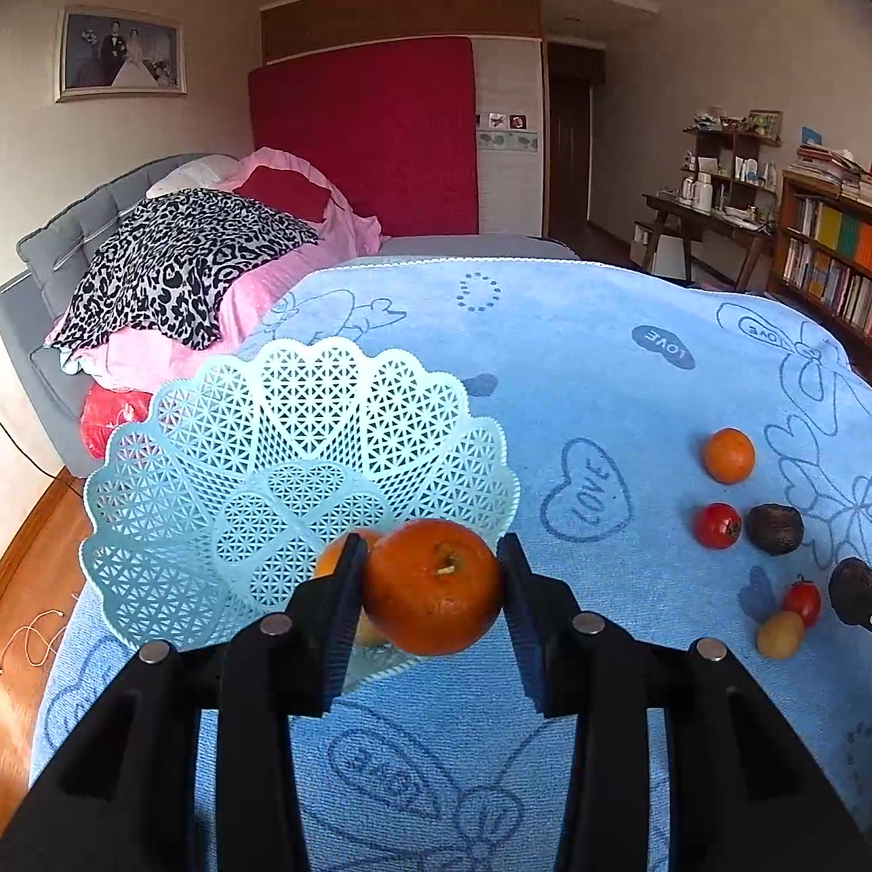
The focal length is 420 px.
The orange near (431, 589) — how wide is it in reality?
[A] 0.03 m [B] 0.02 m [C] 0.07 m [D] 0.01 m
[A] 0.03 m
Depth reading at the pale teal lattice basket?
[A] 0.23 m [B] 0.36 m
[A] 0.23 m
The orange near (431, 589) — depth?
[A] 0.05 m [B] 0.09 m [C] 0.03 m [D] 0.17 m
[B] 0.09 m
